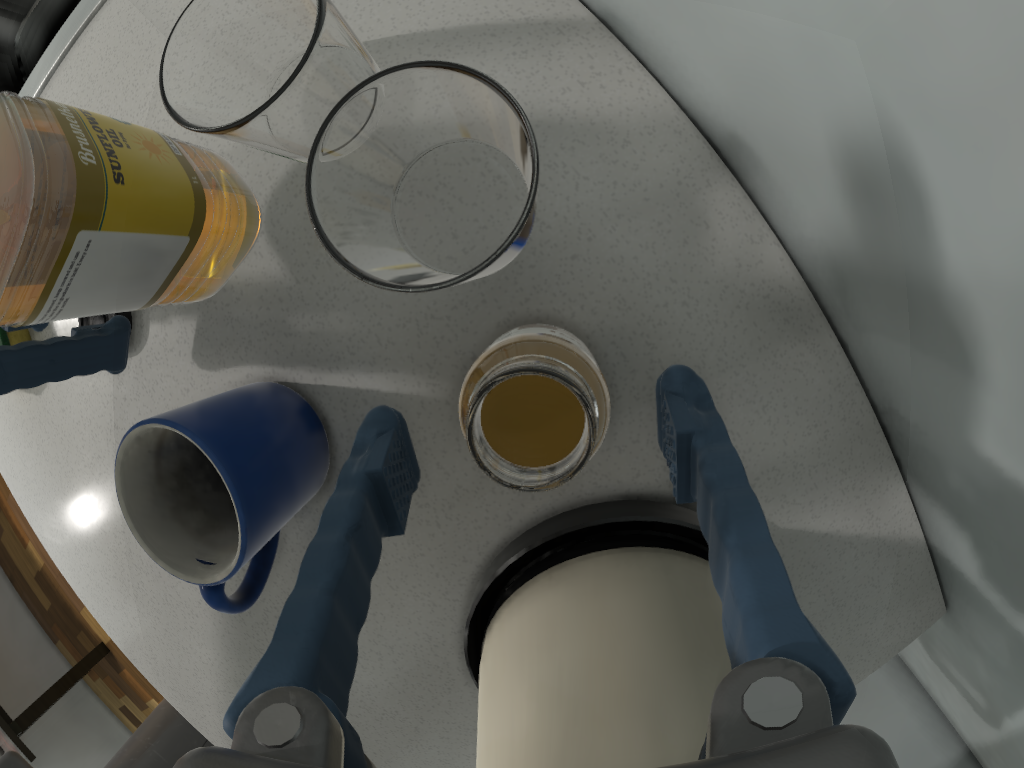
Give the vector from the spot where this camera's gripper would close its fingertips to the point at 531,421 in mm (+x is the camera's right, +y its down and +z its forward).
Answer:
(0, -1, 23)

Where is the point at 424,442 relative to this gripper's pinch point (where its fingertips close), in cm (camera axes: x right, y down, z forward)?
(-5.4, 1.5, 9.0)

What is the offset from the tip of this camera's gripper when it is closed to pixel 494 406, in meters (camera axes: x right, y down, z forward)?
(-0.014, -0.007, 0.023)

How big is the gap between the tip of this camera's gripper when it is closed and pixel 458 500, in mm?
112

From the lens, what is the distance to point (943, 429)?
0.572 ft

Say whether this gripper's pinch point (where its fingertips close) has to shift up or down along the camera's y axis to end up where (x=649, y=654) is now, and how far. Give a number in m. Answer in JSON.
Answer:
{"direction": "down", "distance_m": 0.084}

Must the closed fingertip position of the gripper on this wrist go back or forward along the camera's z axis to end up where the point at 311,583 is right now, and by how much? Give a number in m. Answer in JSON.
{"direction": "back", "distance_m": 0.074}

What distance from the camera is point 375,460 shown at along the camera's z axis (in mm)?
147

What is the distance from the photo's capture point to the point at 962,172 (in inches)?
3.49

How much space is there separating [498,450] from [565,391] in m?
0.036

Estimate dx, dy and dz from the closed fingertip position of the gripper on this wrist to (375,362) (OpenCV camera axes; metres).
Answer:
(-0.079, -0.027, 0.084)

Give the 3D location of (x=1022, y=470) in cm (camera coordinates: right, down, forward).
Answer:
(19.6, 3.3, 12.2)

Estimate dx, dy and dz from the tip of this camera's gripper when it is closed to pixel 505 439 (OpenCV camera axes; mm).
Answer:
(-10, 6, 26)

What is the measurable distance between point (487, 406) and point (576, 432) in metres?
0.037

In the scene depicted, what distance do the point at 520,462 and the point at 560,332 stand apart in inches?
2.29

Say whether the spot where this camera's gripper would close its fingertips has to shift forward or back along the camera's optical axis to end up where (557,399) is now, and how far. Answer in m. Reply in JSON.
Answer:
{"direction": "forward", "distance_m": 0.021}

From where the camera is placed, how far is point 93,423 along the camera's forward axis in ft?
0.946

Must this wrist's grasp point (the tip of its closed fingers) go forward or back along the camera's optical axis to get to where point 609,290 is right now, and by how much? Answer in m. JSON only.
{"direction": "forward", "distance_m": 0.067}

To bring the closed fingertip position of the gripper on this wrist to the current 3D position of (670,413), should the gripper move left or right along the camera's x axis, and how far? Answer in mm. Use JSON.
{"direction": "right", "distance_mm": 39}

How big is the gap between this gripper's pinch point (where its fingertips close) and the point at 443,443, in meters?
0.100
